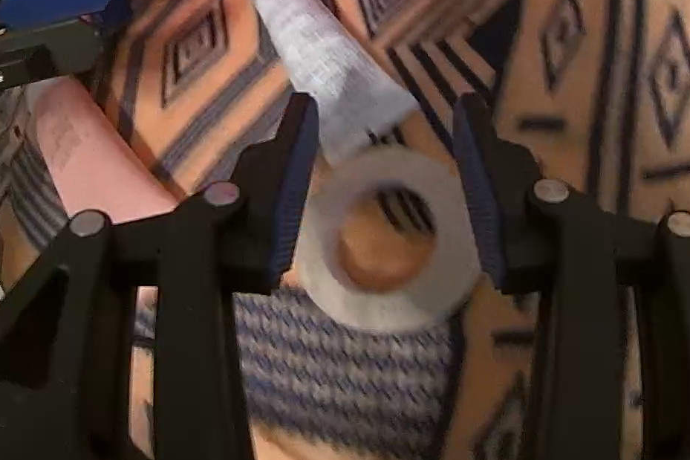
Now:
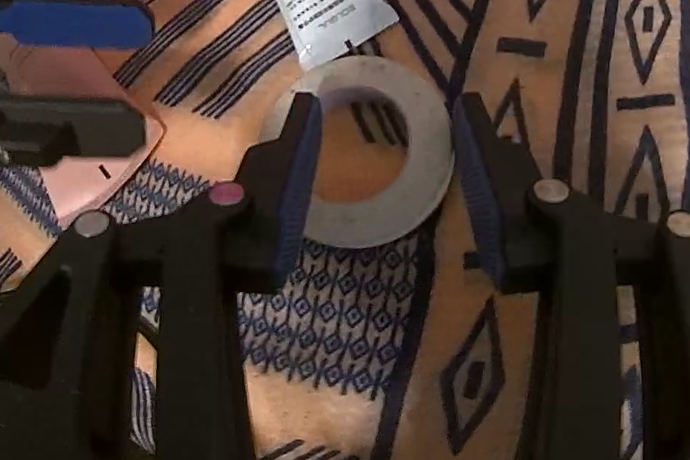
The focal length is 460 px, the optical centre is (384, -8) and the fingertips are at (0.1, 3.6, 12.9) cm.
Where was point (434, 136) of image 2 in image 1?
[459, 224]
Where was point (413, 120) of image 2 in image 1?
[438, 208]
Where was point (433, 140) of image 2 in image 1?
[459, 227]
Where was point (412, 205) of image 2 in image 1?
[442, 290]
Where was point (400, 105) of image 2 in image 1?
[425, 194]
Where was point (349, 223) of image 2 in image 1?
[381, 306]
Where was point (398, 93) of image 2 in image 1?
[422, 182]
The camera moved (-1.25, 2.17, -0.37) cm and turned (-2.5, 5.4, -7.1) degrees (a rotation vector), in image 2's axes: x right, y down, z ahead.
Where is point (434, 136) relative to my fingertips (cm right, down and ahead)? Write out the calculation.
Same point in image 1: (459, 224)
Lens distortion: too large to triangulate
Depth by eye ≈ 12.3 cm
Right of the camera ≈ 1.4 cm
Down from the camera ≈ 4.0 cm
Offset = (right, down, depth) − fingertips = (1.4, 4.0, 12.3) − (0.1, 3.6, 12.9) = (1.3, 0.4, -0.6) cm
Between the fingers? yes
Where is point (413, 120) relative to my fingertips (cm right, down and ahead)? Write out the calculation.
Same point in image 1: (438, 208)
Lens distortion: too large to triangulate
Depth by eye ≈ 12.8 cm
Right of the camera = (x − centre x) × depth / focal length = (413 − 384) × 12.8 / 460 = 0.8 cm
Down from the camera = (y − centre y) × depth / focal length = (120 − (-8)) × 12.8 / 460 = 3.6 cm
Offset = (right, down, depth) − fingertips = (0.8, 3.6, 12.8) − (0.1, 3.6, 12.9) = (0.7, 0.0, -0.1) cm
Between the fingers? yes
